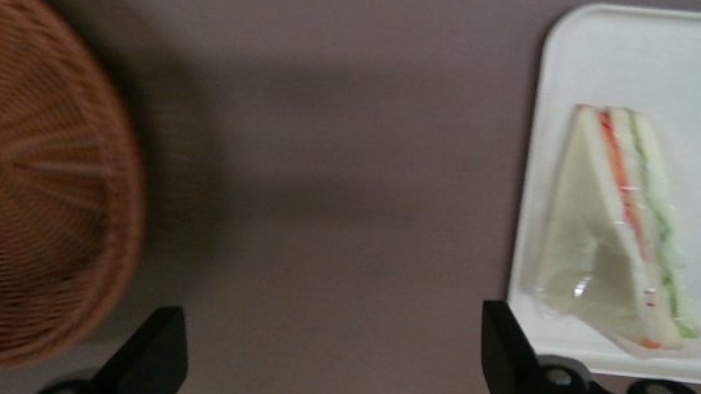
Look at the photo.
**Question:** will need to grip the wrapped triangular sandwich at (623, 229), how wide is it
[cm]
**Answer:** 9.2

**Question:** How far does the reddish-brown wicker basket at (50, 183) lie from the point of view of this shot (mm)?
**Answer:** 367

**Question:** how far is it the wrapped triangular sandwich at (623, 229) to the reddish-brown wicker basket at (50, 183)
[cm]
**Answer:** 40.1

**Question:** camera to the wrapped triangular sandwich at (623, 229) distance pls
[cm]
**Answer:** 32.3

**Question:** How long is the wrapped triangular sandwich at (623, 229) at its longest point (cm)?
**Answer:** 15.3

